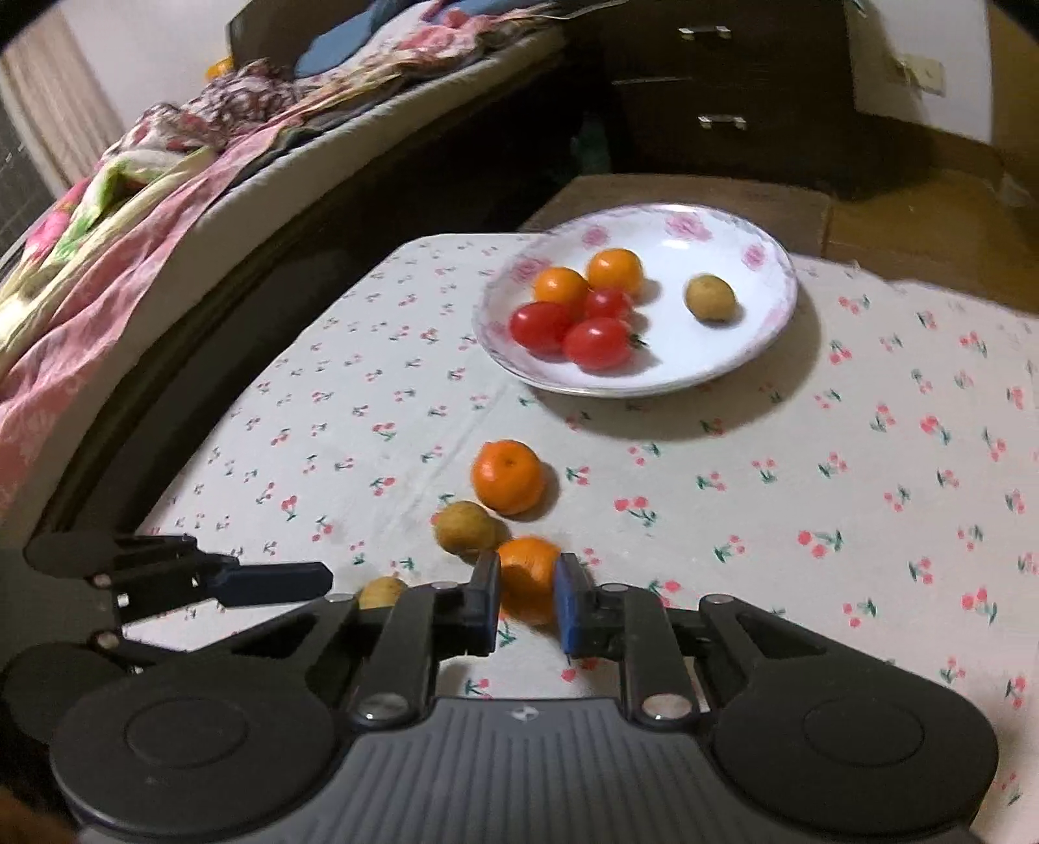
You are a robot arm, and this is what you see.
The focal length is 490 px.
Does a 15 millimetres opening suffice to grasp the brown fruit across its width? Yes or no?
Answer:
no
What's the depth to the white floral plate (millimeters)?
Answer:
about 194 millimetres
